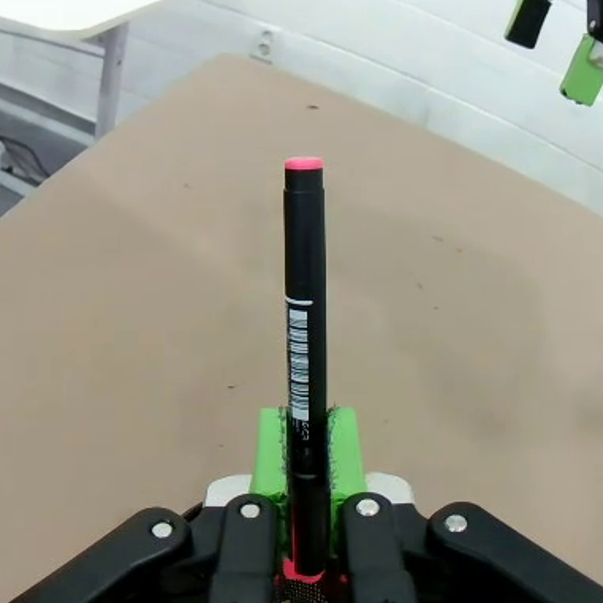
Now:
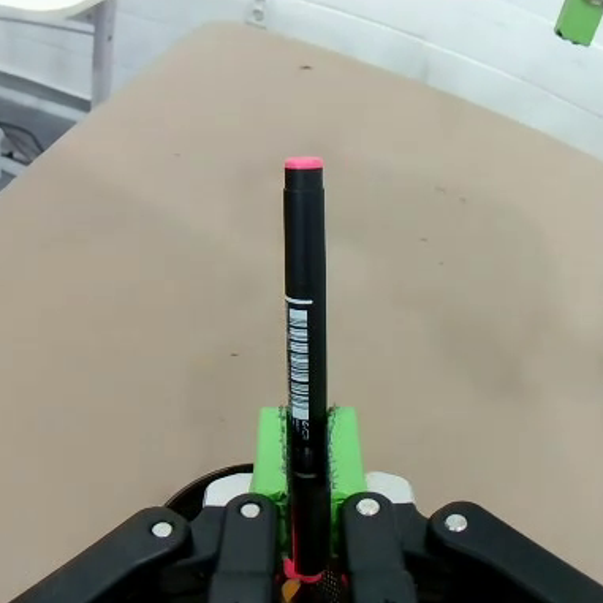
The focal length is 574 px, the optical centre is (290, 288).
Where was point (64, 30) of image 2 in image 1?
[72, 50]
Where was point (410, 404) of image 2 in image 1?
[399, 439]
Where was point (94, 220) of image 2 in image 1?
[100, 243]
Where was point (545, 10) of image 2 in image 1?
[548, 61]
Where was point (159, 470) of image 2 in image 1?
[154, 490]
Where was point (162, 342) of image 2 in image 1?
[162, 366]
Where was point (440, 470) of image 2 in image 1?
[425, 504]
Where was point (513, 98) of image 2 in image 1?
[510, 146]
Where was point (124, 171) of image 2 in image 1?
[131, 197]
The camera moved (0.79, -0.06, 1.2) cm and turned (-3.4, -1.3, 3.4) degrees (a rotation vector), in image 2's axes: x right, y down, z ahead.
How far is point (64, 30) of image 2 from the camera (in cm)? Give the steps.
In image 1: (72, 50)
Lens distortion: too large to triangulate
Depth by eye: about 180.3 cm
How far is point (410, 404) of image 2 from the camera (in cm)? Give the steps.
In image 1: (399, 439)
Lens distortion: small
With the camera's turn undone = (399, 439) rotated by (3.4, 1.3, -3.4) degrees = (419, 397)
Shift in x = 419 - 410 = 9 px, too small to triangulate
Depth by eye: about 33.1 cm
